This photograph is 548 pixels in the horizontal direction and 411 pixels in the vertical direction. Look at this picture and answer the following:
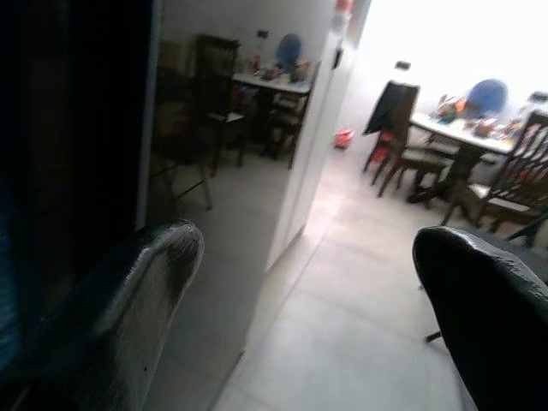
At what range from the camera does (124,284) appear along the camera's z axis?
0.210 ft

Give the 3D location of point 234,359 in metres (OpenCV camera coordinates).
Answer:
(-0.104, 0.403, 0.892)

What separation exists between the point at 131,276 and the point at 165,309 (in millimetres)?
17

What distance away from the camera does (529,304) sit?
0.211ft

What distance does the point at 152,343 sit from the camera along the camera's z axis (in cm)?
7.2

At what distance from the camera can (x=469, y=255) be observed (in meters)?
0.08

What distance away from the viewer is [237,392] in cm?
91.3

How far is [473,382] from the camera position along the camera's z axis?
80 mm

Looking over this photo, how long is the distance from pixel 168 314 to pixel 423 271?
2.88 inches

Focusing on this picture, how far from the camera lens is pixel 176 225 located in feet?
0.29

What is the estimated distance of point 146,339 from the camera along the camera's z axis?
69 mm

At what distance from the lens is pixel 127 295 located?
6.3 centimetres

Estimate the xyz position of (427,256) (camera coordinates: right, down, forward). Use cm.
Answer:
(4.5, 1.5, 9.9)

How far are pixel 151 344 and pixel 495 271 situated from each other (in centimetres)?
7.4

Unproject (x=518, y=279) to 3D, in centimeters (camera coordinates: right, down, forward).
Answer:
(4.9, 1.5, 6.9)
